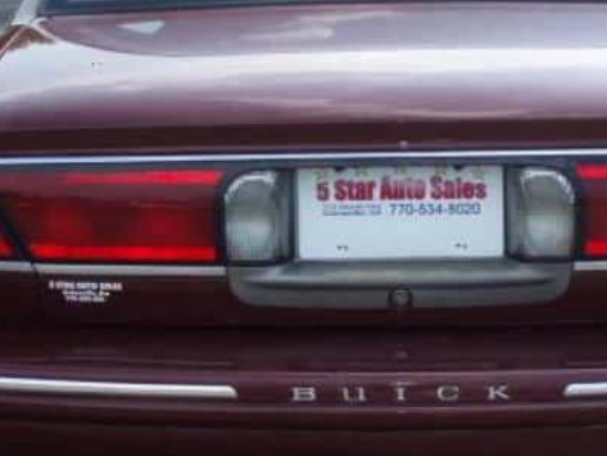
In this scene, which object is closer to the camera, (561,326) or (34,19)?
(561,326)

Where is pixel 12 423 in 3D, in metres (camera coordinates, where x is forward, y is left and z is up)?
(2.41, 0.50, -0.33)

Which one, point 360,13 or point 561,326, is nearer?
point 561,326

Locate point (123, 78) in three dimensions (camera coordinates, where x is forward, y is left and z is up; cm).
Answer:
(255, 33, 27)

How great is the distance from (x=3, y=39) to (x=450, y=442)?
140 cm

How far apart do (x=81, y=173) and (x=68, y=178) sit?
25 mm

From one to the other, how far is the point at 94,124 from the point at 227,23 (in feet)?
2.01

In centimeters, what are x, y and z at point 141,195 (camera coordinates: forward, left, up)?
(238, 28, 6)

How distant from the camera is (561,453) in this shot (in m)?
2.30

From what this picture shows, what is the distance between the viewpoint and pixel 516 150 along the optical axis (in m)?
2.29

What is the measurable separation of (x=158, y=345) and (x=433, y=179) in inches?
22.0

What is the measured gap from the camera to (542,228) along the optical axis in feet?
7.67

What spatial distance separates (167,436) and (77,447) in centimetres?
16

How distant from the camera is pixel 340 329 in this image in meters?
2.41

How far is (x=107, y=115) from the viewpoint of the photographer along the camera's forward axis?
2416 millimetres

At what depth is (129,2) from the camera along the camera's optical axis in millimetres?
3178

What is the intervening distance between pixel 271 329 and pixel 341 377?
0.17m

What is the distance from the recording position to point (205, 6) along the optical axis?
3.10 m

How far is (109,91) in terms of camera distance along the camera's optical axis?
8.19 feet

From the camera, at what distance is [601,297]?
2.36 m
